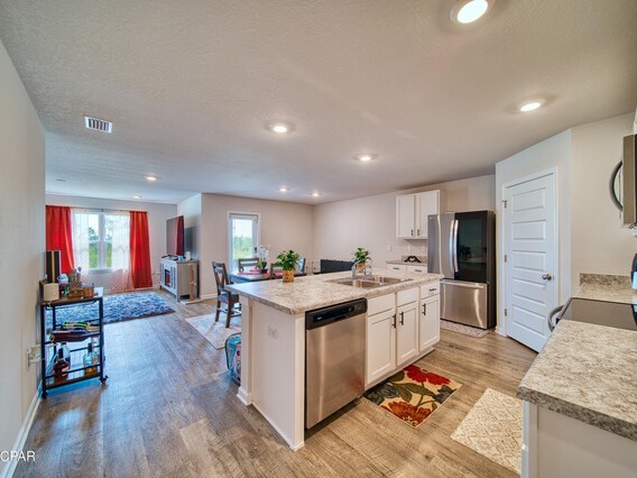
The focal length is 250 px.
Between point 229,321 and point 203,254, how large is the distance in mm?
2349

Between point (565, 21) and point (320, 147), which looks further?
point (320, 147)

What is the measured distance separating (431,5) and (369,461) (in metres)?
2.51

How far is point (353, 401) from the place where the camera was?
216 cm

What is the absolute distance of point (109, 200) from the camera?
662cm

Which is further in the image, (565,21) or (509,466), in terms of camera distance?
(509,466)

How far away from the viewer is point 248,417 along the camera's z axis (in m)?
1.96

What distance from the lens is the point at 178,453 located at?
163cm

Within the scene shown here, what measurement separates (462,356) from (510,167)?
2.51m

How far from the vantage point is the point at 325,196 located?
6.34m

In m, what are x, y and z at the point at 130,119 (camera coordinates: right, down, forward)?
(-1.67, -1.06, 2.20)

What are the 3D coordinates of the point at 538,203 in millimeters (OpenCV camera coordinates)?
(2540, -411, 2963)

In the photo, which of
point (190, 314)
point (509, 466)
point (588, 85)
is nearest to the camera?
point (509, 466)

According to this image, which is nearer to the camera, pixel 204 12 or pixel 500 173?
pixel 204 12

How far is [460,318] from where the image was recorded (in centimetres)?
405

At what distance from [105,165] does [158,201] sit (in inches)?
155

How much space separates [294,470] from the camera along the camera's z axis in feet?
4.97

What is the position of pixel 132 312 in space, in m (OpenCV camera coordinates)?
(-3.51, 1.38, 4.69)

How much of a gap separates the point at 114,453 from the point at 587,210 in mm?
4376

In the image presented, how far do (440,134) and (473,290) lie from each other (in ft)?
8.31

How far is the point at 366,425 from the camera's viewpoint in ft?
6.21

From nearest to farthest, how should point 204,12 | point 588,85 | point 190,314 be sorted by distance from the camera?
point 204,12
point 588,85
point 190,314

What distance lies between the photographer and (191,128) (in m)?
2.39
